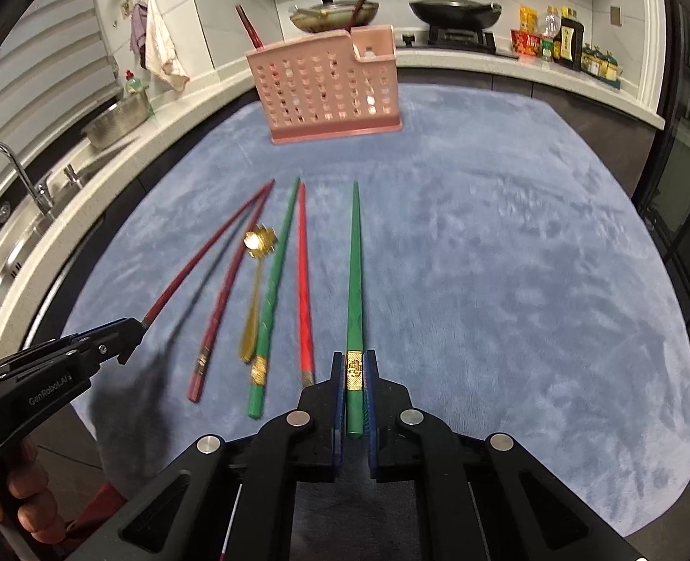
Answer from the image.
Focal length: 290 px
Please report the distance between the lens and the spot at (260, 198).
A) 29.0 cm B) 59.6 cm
A)
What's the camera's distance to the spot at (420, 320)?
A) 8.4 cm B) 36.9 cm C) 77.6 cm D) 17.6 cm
D)
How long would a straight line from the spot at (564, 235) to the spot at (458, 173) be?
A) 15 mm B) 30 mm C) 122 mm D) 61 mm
C)
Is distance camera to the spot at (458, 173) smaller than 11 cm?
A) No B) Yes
A)
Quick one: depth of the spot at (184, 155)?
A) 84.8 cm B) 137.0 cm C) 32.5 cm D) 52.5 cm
D)
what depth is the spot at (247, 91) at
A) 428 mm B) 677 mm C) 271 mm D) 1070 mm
B)
